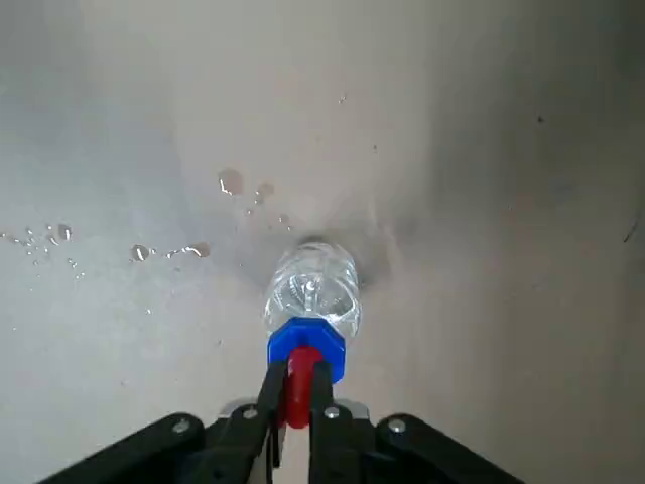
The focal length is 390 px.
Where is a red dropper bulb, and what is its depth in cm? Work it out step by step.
Pixel: (303, 357)
Edges: (290, 426), (309, 347)
Apparent span = sqrt((309 - 290)**2 + (426 - 347)**2) = 81 px
True span ~ 3.3 cm
Distance = focal length * true span / apparent span = 390 * 3.3 / 81 = 15.9 cm
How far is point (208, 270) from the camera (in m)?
0.279
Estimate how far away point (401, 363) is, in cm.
29.2
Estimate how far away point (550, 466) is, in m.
0.310
